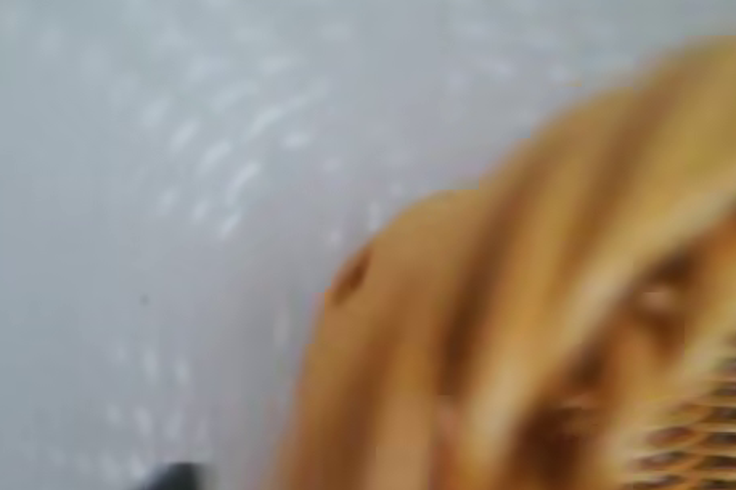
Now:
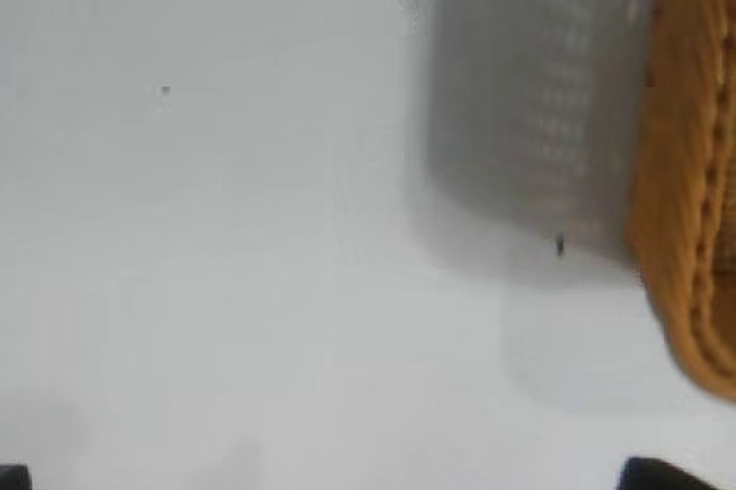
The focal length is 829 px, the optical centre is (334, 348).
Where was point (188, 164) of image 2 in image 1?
out of view
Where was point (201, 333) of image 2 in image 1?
out of view
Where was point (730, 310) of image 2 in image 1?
out of view
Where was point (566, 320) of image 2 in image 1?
out of view
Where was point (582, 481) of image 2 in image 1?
out of view
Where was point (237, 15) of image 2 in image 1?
out of view
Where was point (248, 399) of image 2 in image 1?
out of view
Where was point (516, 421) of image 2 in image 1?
out of view
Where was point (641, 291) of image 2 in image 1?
out of view
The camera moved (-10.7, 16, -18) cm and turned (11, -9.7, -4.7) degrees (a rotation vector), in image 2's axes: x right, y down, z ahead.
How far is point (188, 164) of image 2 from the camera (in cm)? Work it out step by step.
In image 1: out of view, so can't triangulate
Depth by eye: about 31.8 cm
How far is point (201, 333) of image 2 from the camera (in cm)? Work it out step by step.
In image 1: out of view, so can't triangulate
Depth by eye: about 33.4 cm
